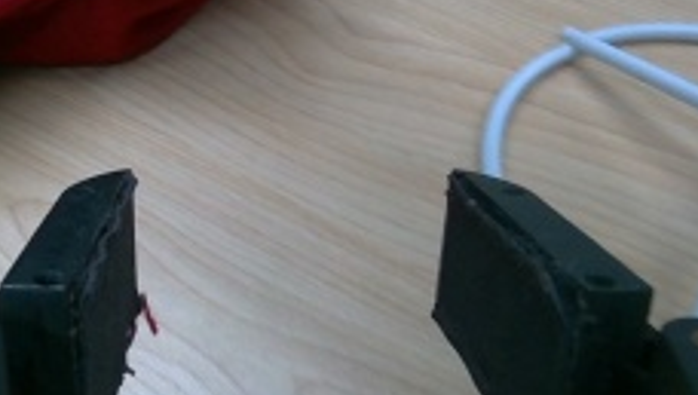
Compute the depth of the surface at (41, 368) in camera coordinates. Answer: approximately 6.7 cm
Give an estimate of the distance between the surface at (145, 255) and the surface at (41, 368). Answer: approximately 10.9 cm
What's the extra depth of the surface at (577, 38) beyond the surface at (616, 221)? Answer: approximately 3.1 cm
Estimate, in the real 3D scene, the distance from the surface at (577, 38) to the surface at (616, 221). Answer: approximately 6.5 cm
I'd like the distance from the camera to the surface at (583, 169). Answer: approximately 20.4 cm
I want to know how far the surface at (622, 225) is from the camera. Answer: approximately 19.4 cm
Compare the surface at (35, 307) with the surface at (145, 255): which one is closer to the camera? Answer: the surface at (35, 307)
